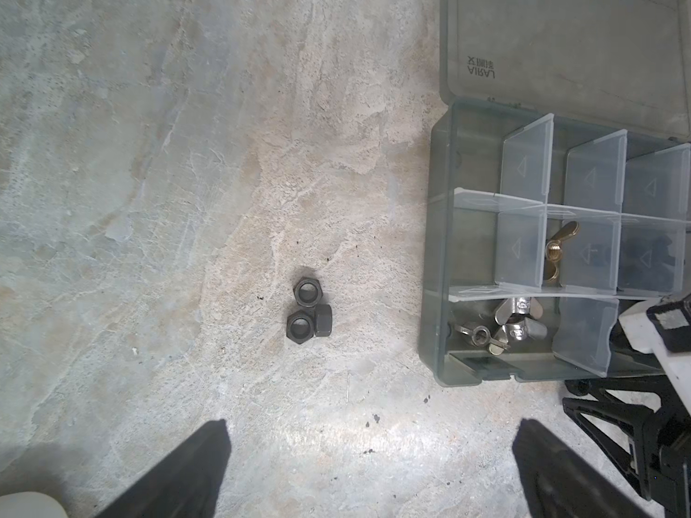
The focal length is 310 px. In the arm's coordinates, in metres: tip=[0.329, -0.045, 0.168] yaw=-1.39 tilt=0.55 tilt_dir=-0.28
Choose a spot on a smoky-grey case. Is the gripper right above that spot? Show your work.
Smoky-grey case: pixel (434, 249)
Going straight down, the gripper lands at: (319, 334)
Error right in the image ≈ 0.088 m
Error up in the image ≈ 0.058 m
Image right, in the arm's axes = (cos(yaw), sin(yaw)) = (cos(-1.39), sin(-1.39)) = (0.180, -0.984)
Image up, in the arm's axes = (-sin(yaw), cos(yaw)) = (0.984, 0.180)
Move = error right · image right + error up · image up = 0.088 · (0.180, -0.984) + 0.058 · (0.984, 0.180) = (0.073, -0.076) m
Target = tip + move = (0.329, -0.045) + (0.073, -0.076) = (0.402, -0.121) m
Length of the move = √(0.073² + (-0.076)²) = 0.105 m
Lined up (within 0.02 m)? 0.105 ≥ 0.02, so no
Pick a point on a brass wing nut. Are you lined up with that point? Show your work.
Brass wing nut: pixel (557, 249)
Going straight down, the gripper lands at: (319, 334)
Error right in the image ≈ 0.228 m
Error up in the image ≈ 0.061 m
Image right, in the arm's axes = (cos(yaw), sin(yaw)) = (cos(-1.39), sin(-1.39)) = (0.180, -0.984)
Image up, in the arm's axes = (-sin(yaw), cos(yaw)) = (0.984, 0.180)
Move = error right · image right + error up · image up = 0.228 · (0.180, -0.984) + 0.061 · (0.984, 0.180) = (0.101, -0.213) m
Target = tip + move = (0.329, -0.045) + (0.101, -0.213) = (0.430, -0.258) m
Length of the move = √(0.101² + (-0.213)²) = 0.236 m
Lined up (within 0.02 m)? 0.236 ≥ 0.02, so no
